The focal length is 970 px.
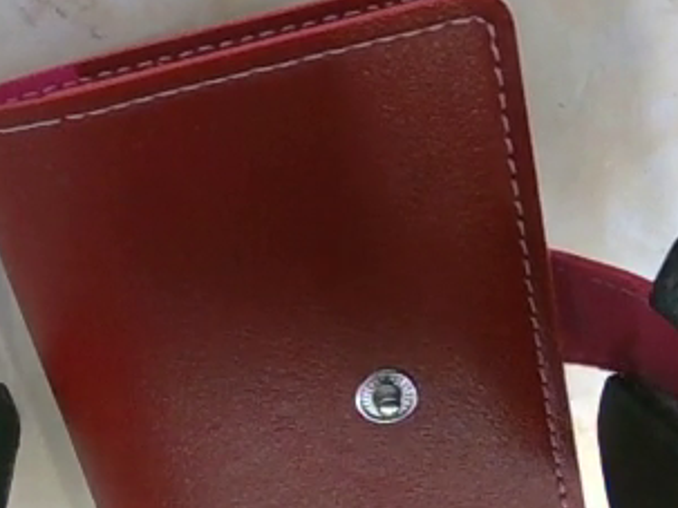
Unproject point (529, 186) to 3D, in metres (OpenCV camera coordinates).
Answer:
(0.025, -0.009, 0.129)

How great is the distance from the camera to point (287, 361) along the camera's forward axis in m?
0.133

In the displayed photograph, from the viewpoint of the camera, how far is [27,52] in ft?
0.454

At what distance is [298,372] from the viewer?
13.4 centimetres

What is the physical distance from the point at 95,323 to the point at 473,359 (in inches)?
2.06

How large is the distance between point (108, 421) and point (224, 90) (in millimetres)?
50

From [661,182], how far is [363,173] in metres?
0.078

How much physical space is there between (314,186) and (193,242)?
0.69 inches

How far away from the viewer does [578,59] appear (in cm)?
16.7

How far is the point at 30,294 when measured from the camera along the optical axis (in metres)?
0.131

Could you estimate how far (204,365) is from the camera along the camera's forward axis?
0.133 metres

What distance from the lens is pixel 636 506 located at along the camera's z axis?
5.18 inches

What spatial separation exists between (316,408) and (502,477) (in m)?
0.030

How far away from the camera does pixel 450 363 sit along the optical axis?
0.444ft

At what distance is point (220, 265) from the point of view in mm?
128

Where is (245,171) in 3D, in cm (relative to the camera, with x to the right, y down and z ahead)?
(-1.2, -1.1, 12.4)

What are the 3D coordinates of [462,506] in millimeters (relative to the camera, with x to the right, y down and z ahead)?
(18, 37, 143)
